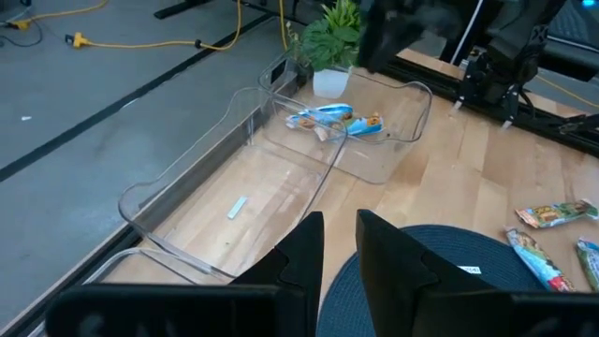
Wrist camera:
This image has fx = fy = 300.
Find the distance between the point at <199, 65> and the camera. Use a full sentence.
The distance between the lens and the point at <199, 65> is 2.21 m.
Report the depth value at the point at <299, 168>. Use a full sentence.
The z-distance from the camera to the point at <299, 168> is 0.50 m.
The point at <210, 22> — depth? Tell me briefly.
The depth at the point at <210, 22> is 2.66 m.
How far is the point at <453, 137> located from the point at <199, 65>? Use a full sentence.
Going straight from the point at <453, 137> to the point at <199, 65> covers 2.05 m.
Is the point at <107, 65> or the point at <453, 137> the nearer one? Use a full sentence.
The nearer to the camera, of the point at <107, 65> and the point at <453, 137>, is the point at <453, 137>.
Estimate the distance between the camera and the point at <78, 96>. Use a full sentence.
Relative to the camera, the point at <78, 96> sits at a depth of 1.84 m.
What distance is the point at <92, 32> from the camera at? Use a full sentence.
The distance between the lens and the point at <92, 32> is 2.34 m.
